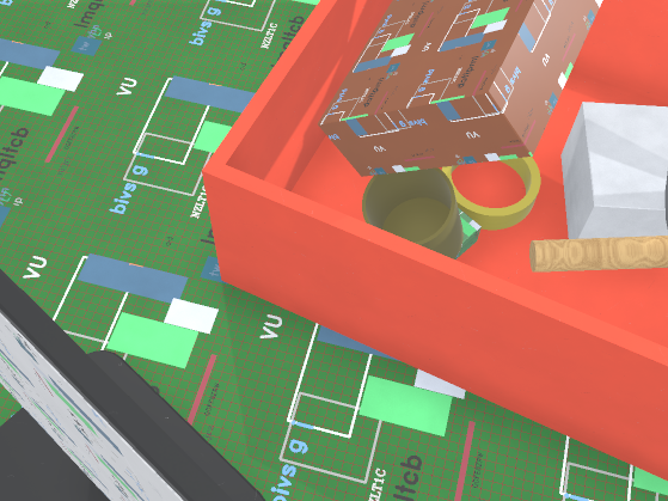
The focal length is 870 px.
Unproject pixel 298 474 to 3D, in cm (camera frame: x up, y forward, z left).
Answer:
(-18.1, 70.7, 2.9)

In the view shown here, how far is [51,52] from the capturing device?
3.072 ft

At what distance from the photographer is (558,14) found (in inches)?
25.01

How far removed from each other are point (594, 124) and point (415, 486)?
0.357 m

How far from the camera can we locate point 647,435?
0.667 meters

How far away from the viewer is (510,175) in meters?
0.862

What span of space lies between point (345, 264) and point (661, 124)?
13.23 inches

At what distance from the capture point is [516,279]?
0.801m

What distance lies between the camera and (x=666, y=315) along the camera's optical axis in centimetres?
78.6

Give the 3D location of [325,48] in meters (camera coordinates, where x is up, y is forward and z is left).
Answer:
(0.178, 0.769, 0.007)

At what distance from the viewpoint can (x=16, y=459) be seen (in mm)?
697

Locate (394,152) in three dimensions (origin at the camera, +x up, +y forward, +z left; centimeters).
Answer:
(7.6, 67.5, -4.7)

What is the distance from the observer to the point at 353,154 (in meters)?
0.703

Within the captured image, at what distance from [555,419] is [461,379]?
81mm

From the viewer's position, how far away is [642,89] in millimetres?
912
